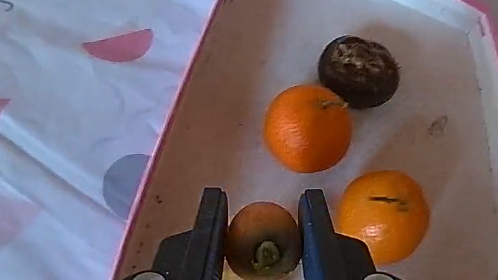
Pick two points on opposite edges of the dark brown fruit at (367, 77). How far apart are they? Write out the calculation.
True size: about 4.5 cm
Endpoints: (327, 45), (392, 96)
Size in the image = sqrt((392 - 327)^2 + (96 - 45)^2) = 83 px
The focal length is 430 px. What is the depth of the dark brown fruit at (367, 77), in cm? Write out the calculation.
Distance from the camera = focal length * true size / size in the image = 430 * 4.5 / 83 = 23.3 cm
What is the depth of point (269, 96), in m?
0.22
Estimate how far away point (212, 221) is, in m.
0.10
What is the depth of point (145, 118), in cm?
19.7
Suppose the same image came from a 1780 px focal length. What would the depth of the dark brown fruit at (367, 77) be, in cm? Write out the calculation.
Distance from the camera = focal length * true size / size in the image = 1780 * 4.5 / 83 = 96.5 cm
